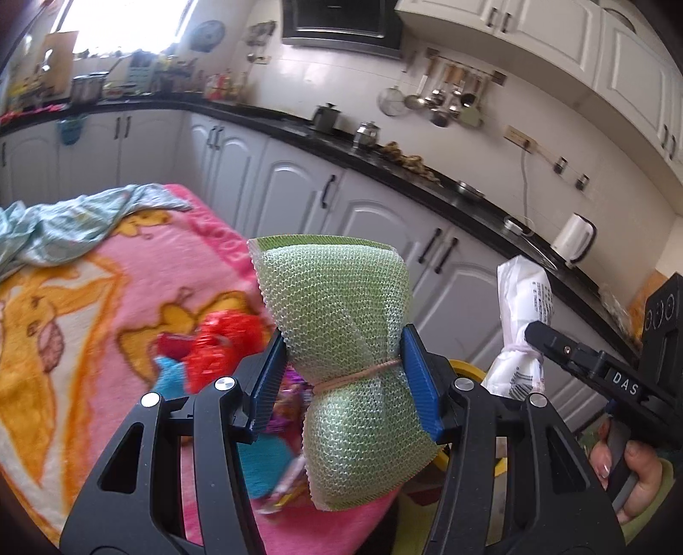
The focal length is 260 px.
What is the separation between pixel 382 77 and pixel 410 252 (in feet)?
3.429

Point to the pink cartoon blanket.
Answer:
(107,290)

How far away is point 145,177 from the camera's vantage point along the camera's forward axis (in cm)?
121.8

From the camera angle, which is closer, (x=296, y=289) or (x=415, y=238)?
(x=296, y=289)

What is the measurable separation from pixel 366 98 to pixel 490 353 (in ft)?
4.476

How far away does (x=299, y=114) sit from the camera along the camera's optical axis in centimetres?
144.5

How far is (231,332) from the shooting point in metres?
0.226

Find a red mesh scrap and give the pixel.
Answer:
[222, 342]

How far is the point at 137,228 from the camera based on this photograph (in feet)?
1.291

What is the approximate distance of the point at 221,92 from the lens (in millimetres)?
1421

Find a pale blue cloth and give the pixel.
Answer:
(64,222)

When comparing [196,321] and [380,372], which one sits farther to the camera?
[196,321]

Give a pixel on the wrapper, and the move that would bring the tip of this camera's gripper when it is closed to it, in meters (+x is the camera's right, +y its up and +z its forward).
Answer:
[523,299], offset (0.147, 0.012, 0.044)

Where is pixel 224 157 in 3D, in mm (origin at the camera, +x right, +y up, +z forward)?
(-582, 566, 1128)

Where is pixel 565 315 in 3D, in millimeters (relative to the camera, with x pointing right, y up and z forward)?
(697, -137, 586)

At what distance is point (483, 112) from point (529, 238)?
0.642m

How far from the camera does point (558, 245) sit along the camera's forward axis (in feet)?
2.782

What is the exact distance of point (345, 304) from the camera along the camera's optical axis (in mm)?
108

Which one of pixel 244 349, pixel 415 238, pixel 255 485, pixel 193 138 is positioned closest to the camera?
pixel 255 485

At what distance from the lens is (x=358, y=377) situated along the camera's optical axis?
0.323 ft

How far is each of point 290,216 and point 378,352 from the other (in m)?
0.973
